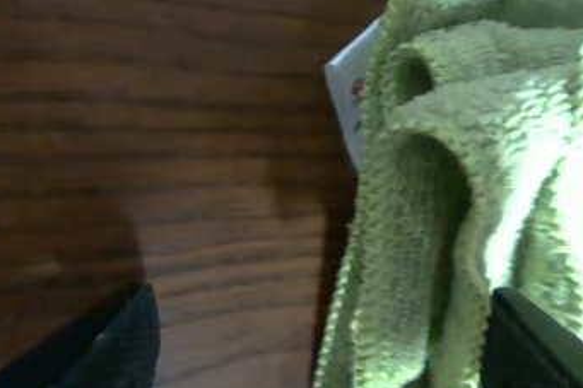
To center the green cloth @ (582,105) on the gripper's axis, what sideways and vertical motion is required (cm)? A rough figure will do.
5 cm to the right, then 3 cm up.

